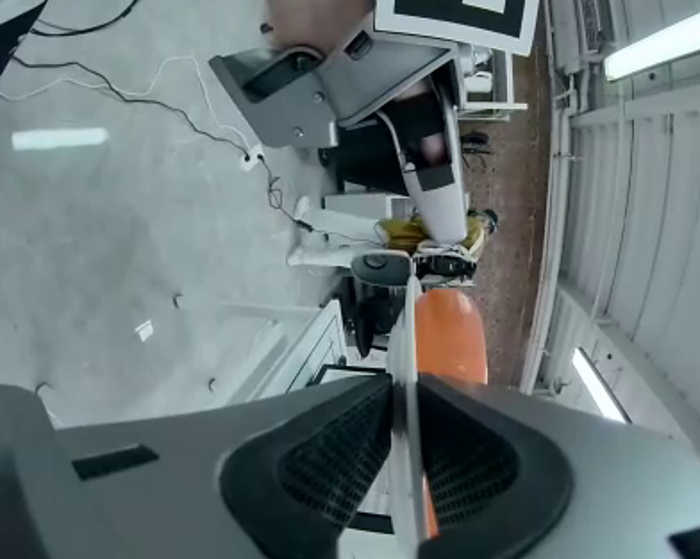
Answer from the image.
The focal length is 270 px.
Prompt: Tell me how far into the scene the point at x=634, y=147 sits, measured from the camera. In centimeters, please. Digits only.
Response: 129.0

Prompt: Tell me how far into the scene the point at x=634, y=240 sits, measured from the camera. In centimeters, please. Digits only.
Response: 148.4

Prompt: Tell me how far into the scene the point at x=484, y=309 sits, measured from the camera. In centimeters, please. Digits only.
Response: 333.7

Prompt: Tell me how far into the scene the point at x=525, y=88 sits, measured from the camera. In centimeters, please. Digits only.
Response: 209.4

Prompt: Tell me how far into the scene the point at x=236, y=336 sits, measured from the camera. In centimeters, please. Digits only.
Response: 165.2

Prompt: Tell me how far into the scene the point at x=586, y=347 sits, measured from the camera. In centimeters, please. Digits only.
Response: 231.2

